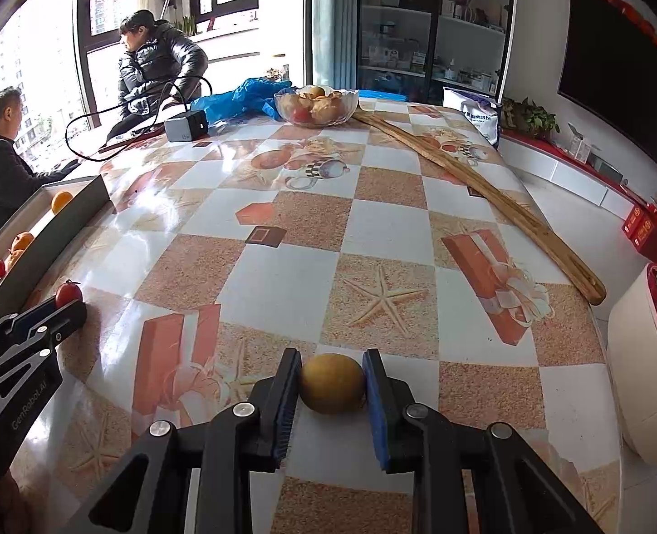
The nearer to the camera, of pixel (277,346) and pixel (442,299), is pixel (277,346).
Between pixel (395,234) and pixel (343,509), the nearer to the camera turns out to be pixel (343,509).
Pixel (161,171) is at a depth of eleven inches.
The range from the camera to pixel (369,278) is six inches.
